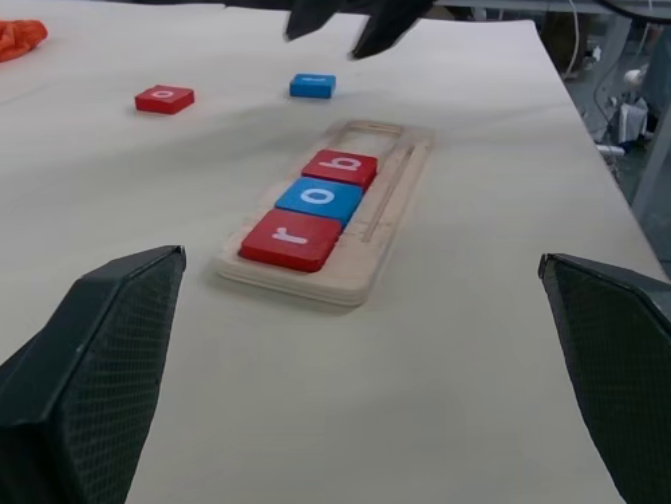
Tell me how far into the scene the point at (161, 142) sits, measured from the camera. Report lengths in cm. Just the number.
31.0
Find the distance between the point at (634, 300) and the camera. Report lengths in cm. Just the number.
7.6
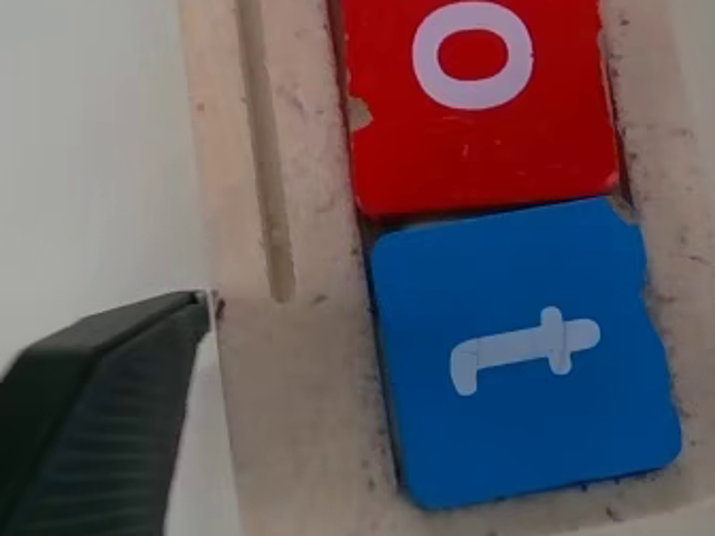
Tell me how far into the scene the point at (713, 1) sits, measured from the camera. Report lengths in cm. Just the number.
11.8
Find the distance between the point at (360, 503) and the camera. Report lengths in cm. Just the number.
9.9
